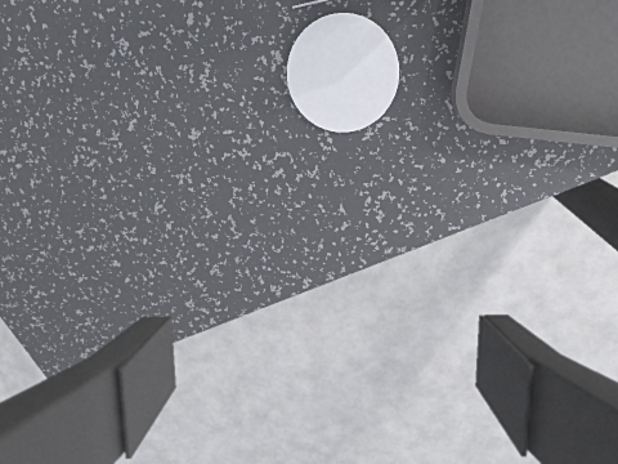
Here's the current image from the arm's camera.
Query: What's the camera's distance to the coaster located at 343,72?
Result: 0.361 metres
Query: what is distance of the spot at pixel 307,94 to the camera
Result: 0.371 metres
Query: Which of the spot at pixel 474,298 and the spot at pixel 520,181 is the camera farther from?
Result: the spot at pixel 474,298
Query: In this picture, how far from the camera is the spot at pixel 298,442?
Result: 1.661 metres
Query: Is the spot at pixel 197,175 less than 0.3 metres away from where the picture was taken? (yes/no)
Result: no
